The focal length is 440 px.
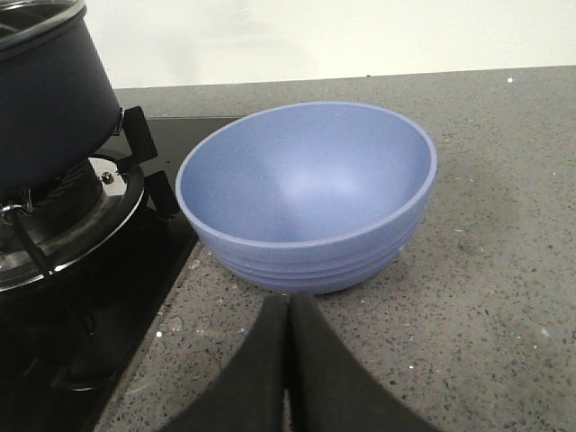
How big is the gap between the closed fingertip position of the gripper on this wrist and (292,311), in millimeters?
19

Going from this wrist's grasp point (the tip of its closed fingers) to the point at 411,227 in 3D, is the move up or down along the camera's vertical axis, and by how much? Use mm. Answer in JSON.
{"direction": "up", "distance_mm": 21}

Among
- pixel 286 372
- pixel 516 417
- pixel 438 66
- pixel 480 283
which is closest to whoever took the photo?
pixel 286 372

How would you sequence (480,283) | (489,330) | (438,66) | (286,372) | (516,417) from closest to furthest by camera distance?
(286,372), (516,417), (489,330), (480,283), (438,66)

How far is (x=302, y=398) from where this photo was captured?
3.00 inches

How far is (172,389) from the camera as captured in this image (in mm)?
233

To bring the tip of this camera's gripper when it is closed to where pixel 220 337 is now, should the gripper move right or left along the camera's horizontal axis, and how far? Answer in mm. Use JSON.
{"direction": "left", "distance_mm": 41}

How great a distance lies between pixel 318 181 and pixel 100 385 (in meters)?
0.18

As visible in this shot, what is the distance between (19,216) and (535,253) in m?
0.34

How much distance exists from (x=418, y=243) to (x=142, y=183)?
0.751 ft

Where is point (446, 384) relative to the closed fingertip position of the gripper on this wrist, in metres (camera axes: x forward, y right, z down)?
(0.097, 0.074, 0.054)

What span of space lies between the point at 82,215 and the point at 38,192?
0.122ft

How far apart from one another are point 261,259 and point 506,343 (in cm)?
13.4

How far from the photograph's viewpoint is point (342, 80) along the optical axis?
20.45 inches

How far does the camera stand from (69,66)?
0.915ft

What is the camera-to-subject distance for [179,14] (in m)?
0.54

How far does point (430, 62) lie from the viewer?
0.51 meters

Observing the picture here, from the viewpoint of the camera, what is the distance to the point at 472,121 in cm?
40.6

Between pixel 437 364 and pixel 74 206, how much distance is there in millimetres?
274

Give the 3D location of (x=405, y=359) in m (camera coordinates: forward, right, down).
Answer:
(0.228, 0.059, 0.079)

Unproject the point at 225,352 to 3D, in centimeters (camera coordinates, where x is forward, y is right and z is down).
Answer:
(24.6, -3.7, 8.1)

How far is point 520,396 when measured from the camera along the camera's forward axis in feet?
0.67

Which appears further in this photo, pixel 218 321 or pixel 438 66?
pixel 438 66

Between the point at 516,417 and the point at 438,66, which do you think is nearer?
the point at 516,417

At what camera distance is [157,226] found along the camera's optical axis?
0.34 metres

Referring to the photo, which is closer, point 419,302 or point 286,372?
point 286,372

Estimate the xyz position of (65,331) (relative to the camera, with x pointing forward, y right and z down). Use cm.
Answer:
(26.9, -13.7, 7.6)
